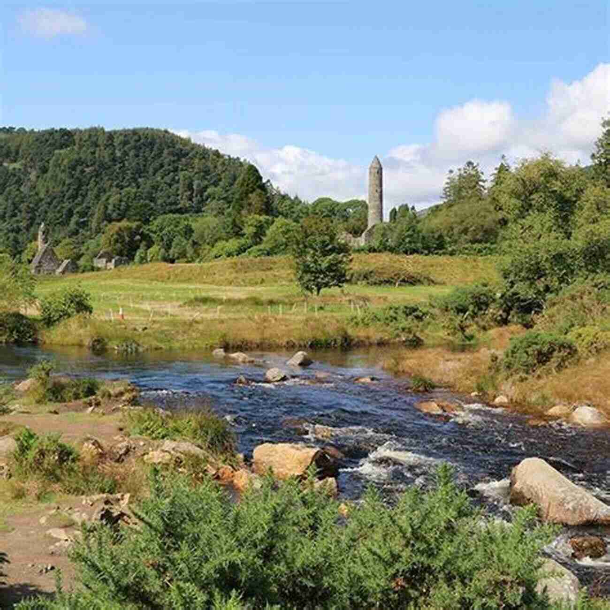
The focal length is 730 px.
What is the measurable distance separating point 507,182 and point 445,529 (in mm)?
61110

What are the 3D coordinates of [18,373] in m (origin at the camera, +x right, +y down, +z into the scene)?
(-12.62, 3.01, 32.31)

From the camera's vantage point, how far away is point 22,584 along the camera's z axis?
9961mm

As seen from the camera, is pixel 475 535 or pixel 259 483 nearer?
pixel 475 535

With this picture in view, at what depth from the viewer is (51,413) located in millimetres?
21891

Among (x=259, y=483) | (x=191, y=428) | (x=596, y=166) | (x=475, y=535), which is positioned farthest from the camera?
(x=596, y=166)

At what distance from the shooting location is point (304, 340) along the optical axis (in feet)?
147

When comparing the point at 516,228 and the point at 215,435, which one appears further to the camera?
the point at 516,228

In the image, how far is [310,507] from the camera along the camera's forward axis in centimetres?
793

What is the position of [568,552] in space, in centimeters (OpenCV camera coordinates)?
(488, 458, 1357)

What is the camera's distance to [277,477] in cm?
1753

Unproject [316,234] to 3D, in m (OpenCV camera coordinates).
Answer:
(0.92, -5.63, 58.44)

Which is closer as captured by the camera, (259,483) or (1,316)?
(259,483)

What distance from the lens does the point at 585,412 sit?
81.0ft

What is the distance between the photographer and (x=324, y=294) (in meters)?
62.6

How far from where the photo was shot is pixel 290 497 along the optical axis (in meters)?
7.78

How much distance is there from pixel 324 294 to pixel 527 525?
48.3m

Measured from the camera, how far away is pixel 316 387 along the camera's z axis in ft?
102

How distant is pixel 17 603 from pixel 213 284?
2735 inches

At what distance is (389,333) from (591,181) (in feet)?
118

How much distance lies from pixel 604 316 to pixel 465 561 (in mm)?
29882

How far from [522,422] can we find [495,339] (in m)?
18.1

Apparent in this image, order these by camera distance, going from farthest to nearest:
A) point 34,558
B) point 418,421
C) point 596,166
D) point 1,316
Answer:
point 596,166
point 1,316
point 418,421
point 34,558
